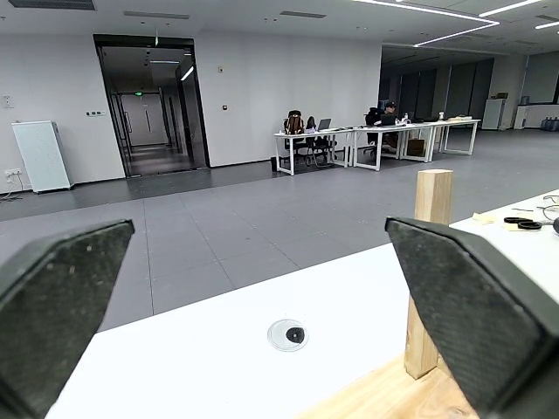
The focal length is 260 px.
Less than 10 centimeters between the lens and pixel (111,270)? yes
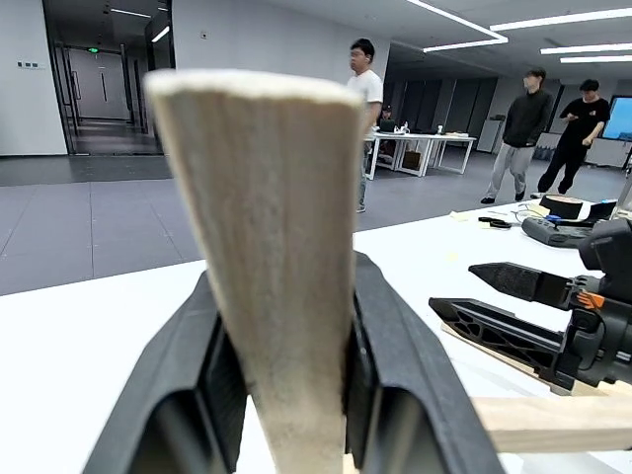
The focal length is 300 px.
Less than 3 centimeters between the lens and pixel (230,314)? no
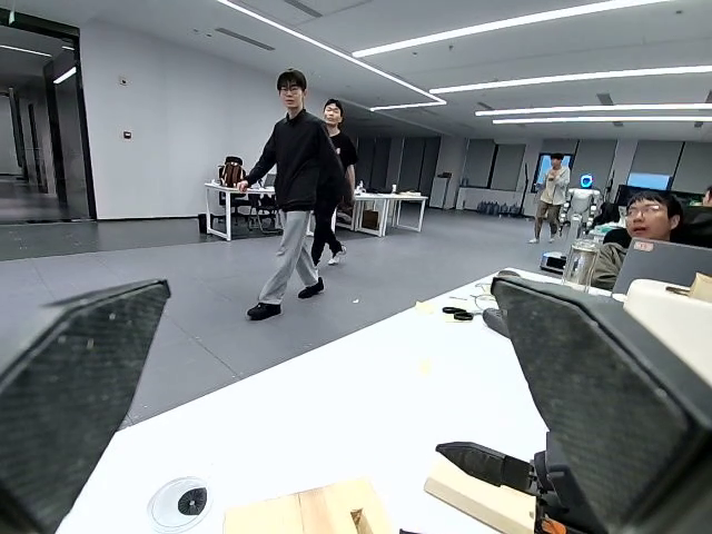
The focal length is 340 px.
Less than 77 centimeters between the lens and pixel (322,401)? yes
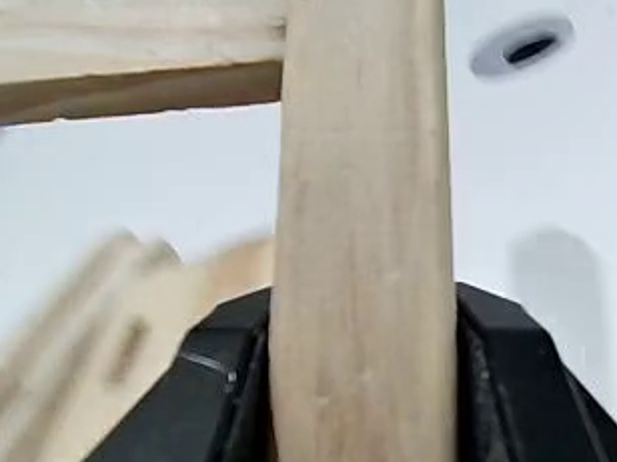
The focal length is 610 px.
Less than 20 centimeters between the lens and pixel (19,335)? no
